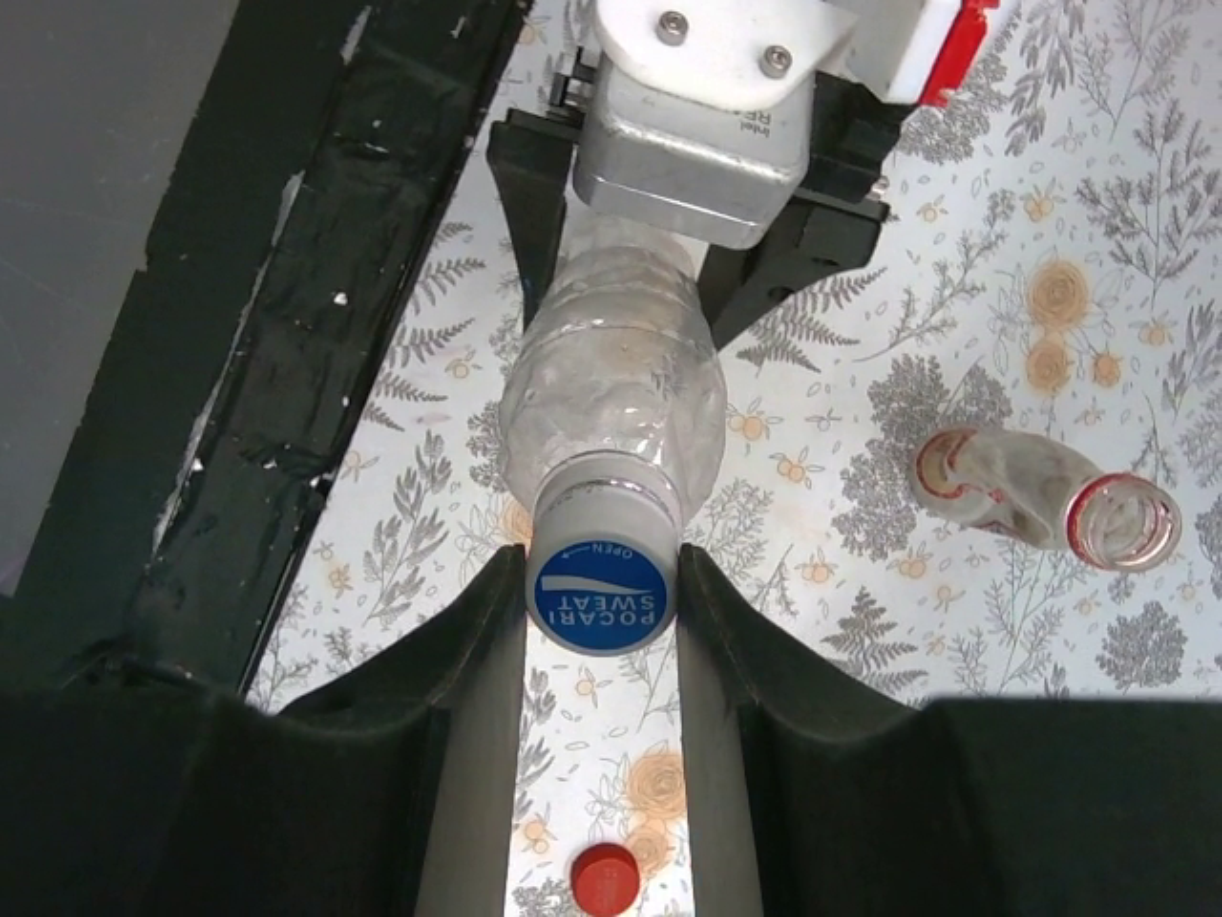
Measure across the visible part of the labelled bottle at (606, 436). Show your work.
True span: about 5.6 cm
Endpoints: (500, 403), (717, 472)
Apparent span = sqrt((717 - 500)^2 + (472 - 403)^2) = 228 px
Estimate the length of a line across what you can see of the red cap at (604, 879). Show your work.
True span: about 3.9 cm
Endpoints: (571, 879), (638, 879)
Apparent span = 638 - 571 = 67 px
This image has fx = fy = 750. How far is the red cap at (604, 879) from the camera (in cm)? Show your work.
Depth = focal length * true span / apparent span = 750 * 3.9 / 67 = 43.7 cm
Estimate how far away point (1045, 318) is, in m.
0.436
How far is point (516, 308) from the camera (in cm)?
39.4
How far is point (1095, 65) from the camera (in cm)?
42.2
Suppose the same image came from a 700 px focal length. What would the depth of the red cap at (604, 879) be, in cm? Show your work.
Depth = focal length * true span / apparent span = 700 * 3.9 / 67 = 40.7 cm
